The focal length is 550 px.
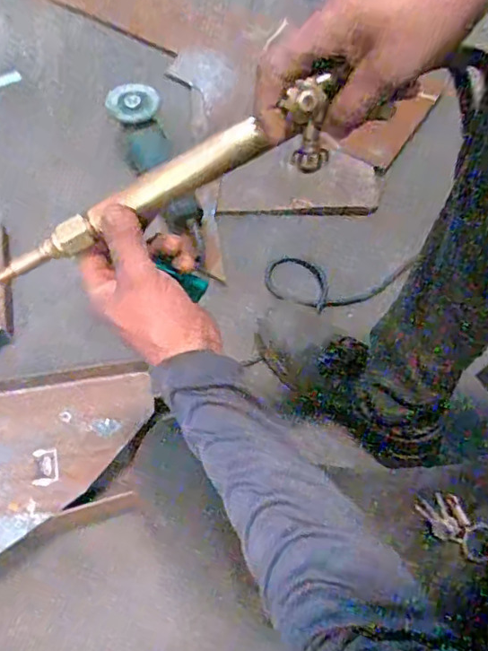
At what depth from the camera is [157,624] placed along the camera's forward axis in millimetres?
696

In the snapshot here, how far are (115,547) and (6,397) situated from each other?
254mm

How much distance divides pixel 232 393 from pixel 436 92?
0.28 m

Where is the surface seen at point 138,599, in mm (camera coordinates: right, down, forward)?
(-144, 372, 703)

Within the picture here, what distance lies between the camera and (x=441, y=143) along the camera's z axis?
498 mm

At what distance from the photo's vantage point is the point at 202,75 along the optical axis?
112.3 centimetres

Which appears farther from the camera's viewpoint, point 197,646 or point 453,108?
point 197,646

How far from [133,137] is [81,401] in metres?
0.55

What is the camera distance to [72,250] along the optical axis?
0.41 meters

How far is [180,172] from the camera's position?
1.319 feet

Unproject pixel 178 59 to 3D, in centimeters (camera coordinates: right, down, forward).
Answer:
(-14.0, -52.4, 114.0)

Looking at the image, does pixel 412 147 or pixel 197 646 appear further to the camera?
pixel 197 646

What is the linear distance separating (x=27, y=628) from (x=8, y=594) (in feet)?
0.16

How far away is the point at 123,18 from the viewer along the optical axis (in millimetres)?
1139

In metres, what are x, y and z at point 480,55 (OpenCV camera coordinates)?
(0.155, -0.180, 0.416)

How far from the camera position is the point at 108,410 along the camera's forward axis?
70.8 cm

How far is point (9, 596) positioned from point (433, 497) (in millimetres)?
544

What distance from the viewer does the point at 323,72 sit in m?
0.39

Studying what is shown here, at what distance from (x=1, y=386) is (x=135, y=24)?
817 millimetres

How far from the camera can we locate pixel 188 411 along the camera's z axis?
1.241 ft
